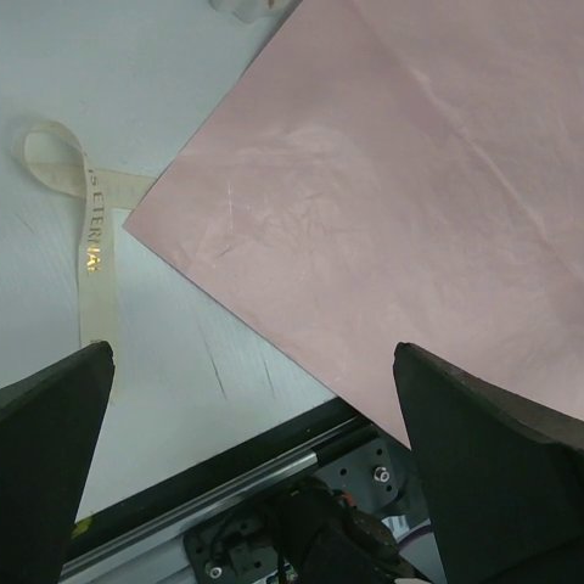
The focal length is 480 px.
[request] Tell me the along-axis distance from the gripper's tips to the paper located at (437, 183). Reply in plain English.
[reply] The paper located at (437, 183) is 0.277 meters ahead.
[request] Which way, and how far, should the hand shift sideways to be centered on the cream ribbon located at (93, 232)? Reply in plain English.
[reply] Best guess: 0.113 meters to the left.
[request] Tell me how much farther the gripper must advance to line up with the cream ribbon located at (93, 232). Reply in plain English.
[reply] Approx. 0.164 meters.
